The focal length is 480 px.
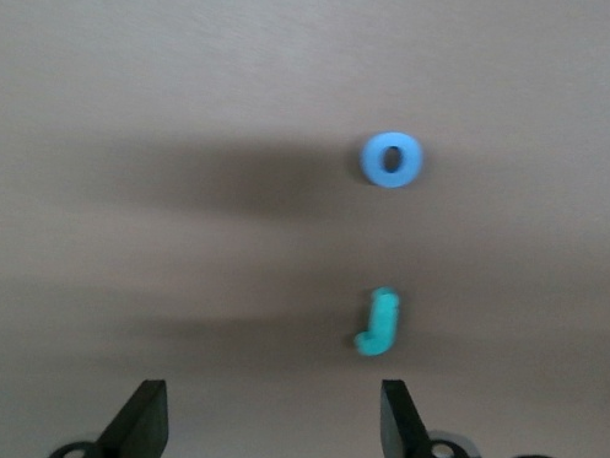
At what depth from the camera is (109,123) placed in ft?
0.644

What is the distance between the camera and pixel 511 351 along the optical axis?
0.801ft

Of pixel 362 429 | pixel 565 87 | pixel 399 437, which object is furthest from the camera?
pixel 362 429

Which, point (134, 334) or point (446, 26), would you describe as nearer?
point (446, 26)

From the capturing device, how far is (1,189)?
0.201 metres

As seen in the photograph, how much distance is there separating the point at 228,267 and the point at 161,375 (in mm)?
65

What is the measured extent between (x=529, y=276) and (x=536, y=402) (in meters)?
0.074

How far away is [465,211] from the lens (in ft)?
0.722

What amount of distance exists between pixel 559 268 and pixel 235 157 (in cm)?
16.5

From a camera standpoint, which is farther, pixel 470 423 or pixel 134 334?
pixel 470 423

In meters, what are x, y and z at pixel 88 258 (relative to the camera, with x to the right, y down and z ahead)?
(-0.097, 0.013, 0.212)

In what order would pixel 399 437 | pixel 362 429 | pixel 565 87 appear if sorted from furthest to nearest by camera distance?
pixel 362 429 > pixel 565 87 > pixel 399 437

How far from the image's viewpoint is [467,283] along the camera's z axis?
0.231m

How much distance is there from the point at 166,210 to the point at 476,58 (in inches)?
5.88

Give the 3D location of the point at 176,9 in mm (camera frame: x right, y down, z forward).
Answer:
(-51, -87, 186)

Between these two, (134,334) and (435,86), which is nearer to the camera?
(435,86)

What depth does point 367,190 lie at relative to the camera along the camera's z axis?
8.41 inches

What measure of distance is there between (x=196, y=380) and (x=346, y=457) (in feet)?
0.300

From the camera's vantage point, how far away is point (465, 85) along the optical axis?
204 millimetres

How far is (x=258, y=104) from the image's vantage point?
0.199 metres

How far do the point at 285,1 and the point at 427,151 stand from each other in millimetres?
87

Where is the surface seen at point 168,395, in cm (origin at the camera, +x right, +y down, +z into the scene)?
(-6.7, 8.2, 23.5)

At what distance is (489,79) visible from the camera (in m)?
0.204
